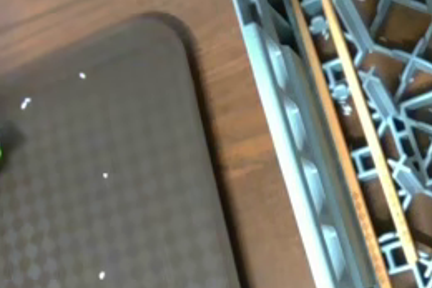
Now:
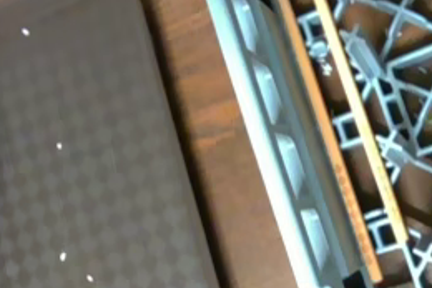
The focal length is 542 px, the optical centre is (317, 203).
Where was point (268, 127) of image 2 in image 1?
[295, 154]
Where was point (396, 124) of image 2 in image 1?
[408, 156]
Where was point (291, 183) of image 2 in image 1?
[314, 203]
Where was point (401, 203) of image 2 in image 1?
[411, 229]
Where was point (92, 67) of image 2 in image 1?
[138, 106]
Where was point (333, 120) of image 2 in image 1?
[351, 153]
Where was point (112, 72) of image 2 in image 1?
[155, 111]
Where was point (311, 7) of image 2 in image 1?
[334, 56]
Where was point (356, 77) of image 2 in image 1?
[373, 116]
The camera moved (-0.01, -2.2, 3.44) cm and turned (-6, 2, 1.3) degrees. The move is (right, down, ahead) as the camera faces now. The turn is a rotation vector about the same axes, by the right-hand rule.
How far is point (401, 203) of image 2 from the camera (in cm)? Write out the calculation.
Match in image 1: (411, 229)
Lens distortion: small
With the camera's turn undone = (411, 229) rotated by (6, -2, -1.3) degrees = (392, 170)
Parallax in y = 170 - 203 = -33 px
Pixels from centre = 170 - 203 = -33 px
Depth = (focal length * move down - pixels from centre * move ahead) / parallax = (542 * (-2.2) - (-33) * 3.44) / (-33) = (-1192.4 - (-113.52)) / (-33) = -1078.88 / (-33) = 32.7 cm
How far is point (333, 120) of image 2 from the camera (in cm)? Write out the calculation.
Match in image 1: (351, 153)
Lens distortion: small
With the camera's turn undone = (351, 153) rotated by (6, -2, -1.3) degrees = (331, 95)
Parallax in y = 95 - 120 = -25 px
Pixels from centre = 95 - 203 = -108 px
Depth = (focal length * move down - pixels from centre * move ahead) / parallax = (542 * (-2.2) - (-108) * 3.44) / (-25) = (-1192.4 - (-371.52)) / (-25) = -820.88 / (-25) = 32.8 cm
